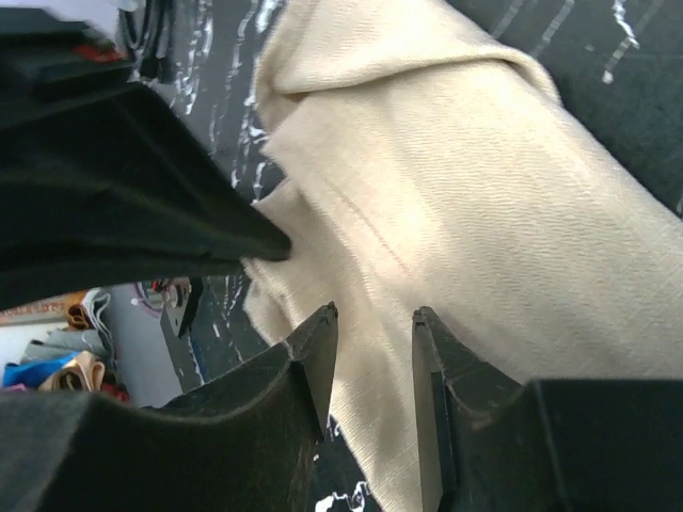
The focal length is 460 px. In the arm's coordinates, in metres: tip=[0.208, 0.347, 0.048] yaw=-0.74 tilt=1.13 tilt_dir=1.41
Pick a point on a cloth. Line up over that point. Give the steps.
Cloth: at (456, 205)
Where the gripper would land: (417, 309)
Error right in the picture ~ 0.020 m
Error up in the picture ~ 0.034 m
Picture right, in the arm's axes = (cos(yaw), sin(yaw)) = (cos(-0.74), sin(-0.74)) = (0.738, -0.674)
Picture up, in the arm's axes = (-sin(yaw), cos(yaw)) = (0.674, 0.738)
Move = error right * picture right + error up * picture up = 0.020 * (0.738, -0.674) + 0.034 * (0.674, 0.738) = (0.038, 0.012) m
Target = tip + move = (0.208, 0.347) + (0.038, 0.012) = (0.246, 0.359) m
Length of the move = sqrt(0.038**2 + 0.012**2) = 0.040 m
Already lined up (within 0.02 m)? 0.040 >= 0.02, so no
